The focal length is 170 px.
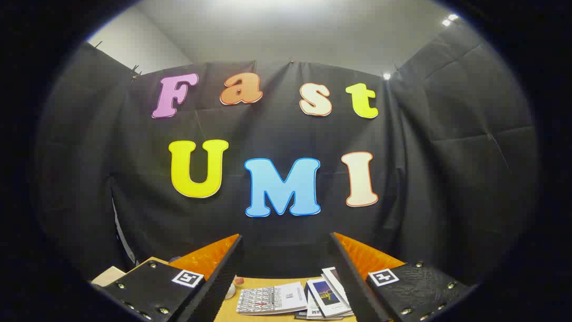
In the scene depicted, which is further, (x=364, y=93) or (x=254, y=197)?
(x=364, y=93)

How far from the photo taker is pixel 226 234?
711mm

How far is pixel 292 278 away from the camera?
675 mm

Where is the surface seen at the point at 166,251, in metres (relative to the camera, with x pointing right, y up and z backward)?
(-0.665, -0.562, -0.652)

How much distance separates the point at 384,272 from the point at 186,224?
894 mm

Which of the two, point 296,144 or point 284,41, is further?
point 284,41

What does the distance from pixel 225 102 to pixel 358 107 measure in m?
0.72

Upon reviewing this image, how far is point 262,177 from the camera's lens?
0.77 metres

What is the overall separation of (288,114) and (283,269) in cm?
88.3

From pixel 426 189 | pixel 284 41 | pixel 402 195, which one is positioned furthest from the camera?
pixel 284 41

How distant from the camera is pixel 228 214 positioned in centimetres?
73.3

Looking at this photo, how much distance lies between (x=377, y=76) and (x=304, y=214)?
1100mm

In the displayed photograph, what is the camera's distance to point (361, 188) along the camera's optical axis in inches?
30.32

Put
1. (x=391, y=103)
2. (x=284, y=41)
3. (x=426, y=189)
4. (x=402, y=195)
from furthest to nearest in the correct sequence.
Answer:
1. (x=284, y=41)
2. (x=391, y=103)
3. (x=402, y=195)
4. (x=426, y=189)

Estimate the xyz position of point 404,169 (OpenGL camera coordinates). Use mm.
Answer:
(599, -44, -724)

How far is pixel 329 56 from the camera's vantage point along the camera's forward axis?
4.654 ft

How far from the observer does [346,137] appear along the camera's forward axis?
0.83 metres

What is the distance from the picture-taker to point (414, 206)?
0.64 m

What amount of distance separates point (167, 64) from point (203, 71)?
1.05 m

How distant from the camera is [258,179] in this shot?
0.77 metres

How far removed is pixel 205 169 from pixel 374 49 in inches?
75.99

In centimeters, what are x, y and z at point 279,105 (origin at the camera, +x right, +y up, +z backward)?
(-3.4, 32.6, -84.6)
